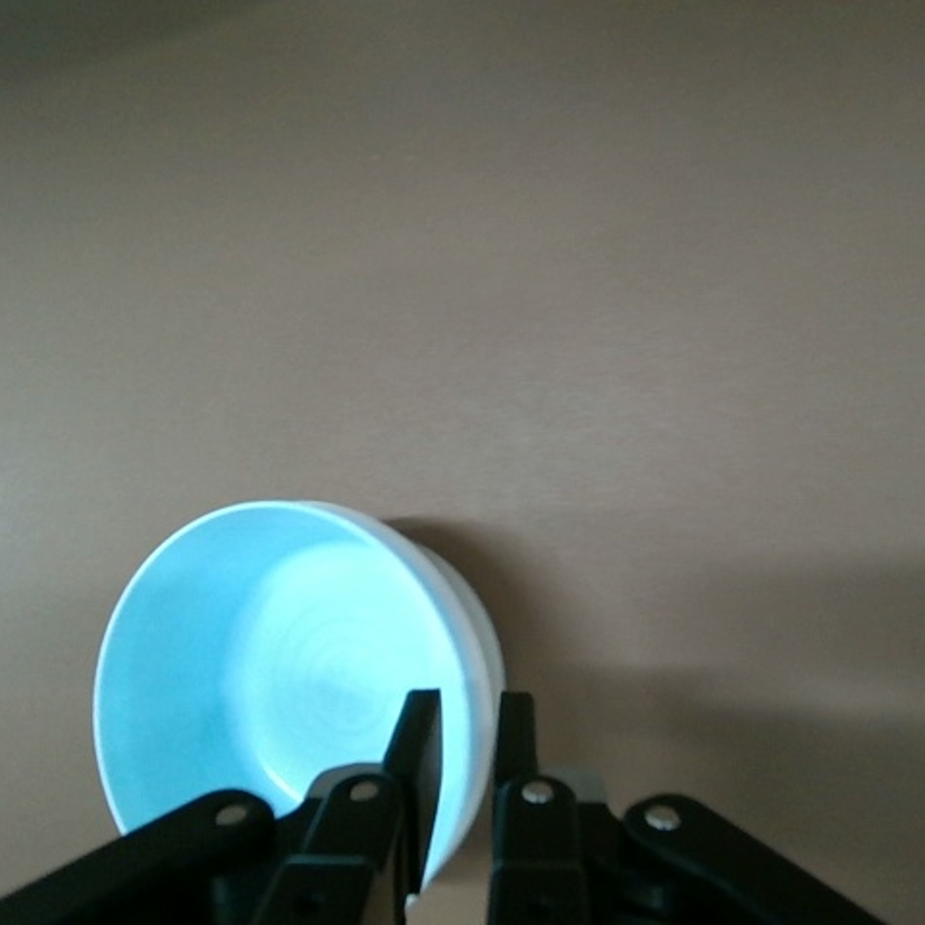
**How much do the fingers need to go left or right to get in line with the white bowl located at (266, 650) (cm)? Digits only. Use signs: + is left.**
7.3

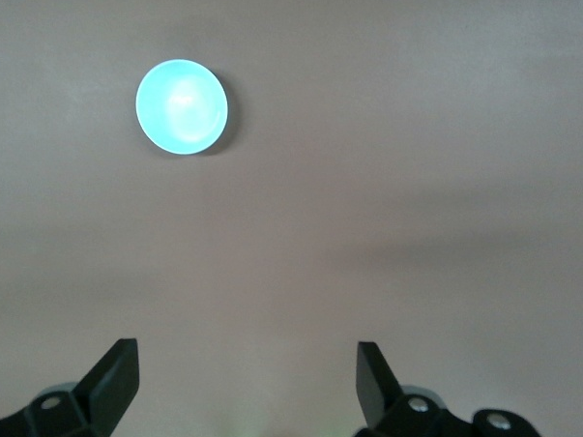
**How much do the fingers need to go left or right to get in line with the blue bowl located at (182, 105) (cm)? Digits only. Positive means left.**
11.9

